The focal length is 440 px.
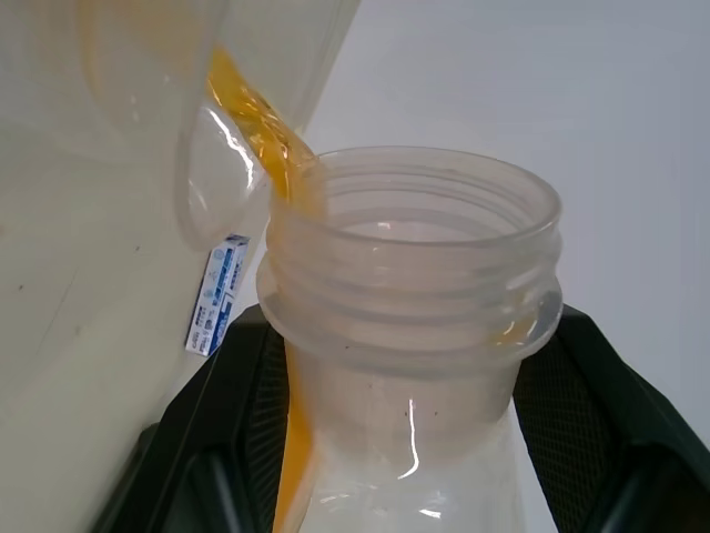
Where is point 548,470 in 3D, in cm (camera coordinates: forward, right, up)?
(7.3, 3.3, -3.4)

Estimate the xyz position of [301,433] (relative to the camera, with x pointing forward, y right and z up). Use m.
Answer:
(0.091, -0.010, -0.035)

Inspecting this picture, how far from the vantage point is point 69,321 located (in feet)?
0.989

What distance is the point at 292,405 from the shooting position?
0.086 meters

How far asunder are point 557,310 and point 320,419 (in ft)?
0.160

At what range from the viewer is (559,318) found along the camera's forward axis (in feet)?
0.246

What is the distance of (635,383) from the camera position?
64 mm

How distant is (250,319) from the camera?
0.254 ft

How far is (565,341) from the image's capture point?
7.1 cm

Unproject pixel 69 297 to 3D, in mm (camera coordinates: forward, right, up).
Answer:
(291, -187, -20)

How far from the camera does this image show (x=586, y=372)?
0.066 metres

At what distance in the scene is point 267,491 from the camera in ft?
0.227

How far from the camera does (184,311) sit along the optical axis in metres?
0.537
